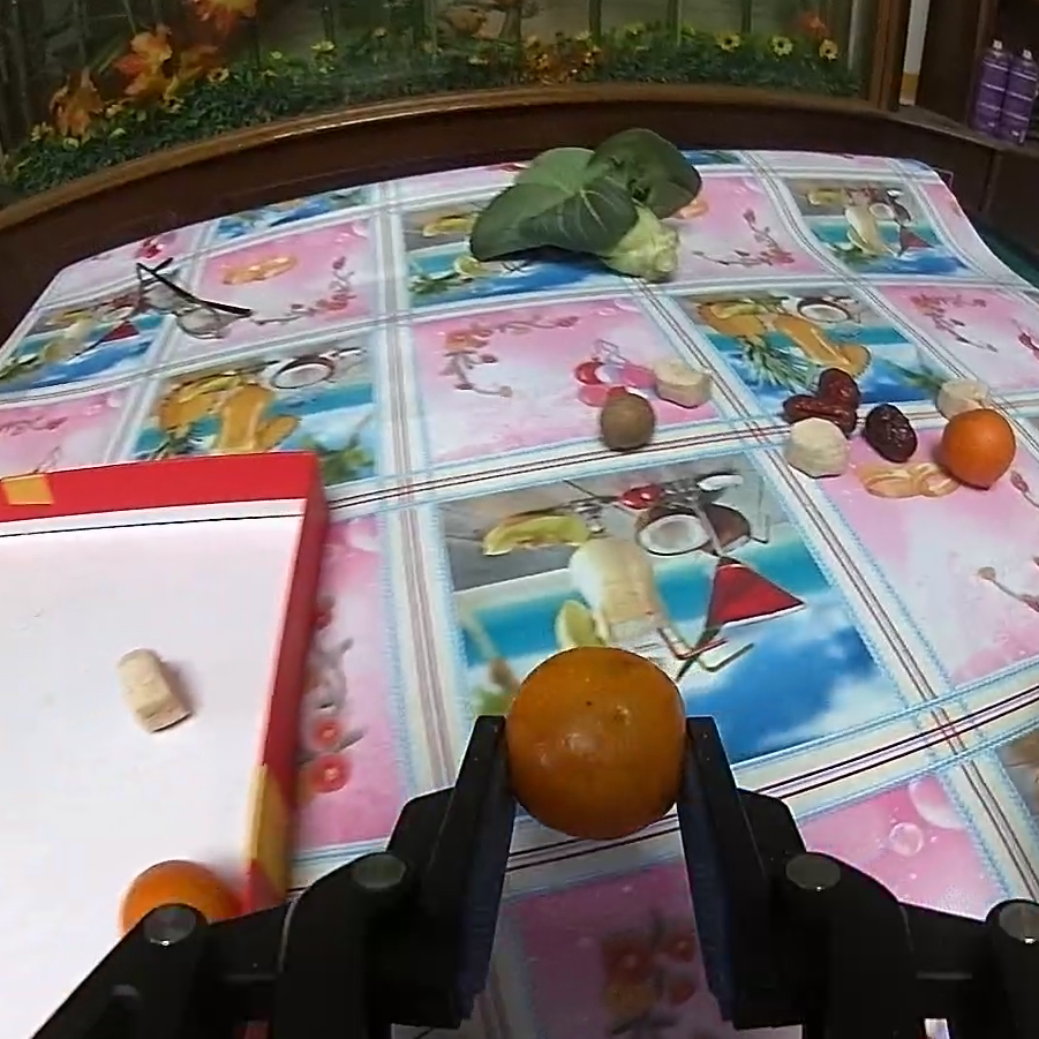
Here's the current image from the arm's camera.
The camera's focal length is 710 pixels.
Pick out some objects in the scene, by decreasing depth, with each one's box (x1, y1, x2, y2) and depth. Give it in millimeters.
- purple bottle: [970, 39, 1012, 135]; 983 mm
- eyeglasses: [135, 258, 253, 340]; 361 mm
- dark red date: [816, 368, 861, 414]; 281 mm
- brown nut: [783, 394, 858, 437]; 275 mm
- dark red date: [863, 404, 918, 464]; 265 mm
- brown nut: [600, 389, 656, 452]; 259 mm

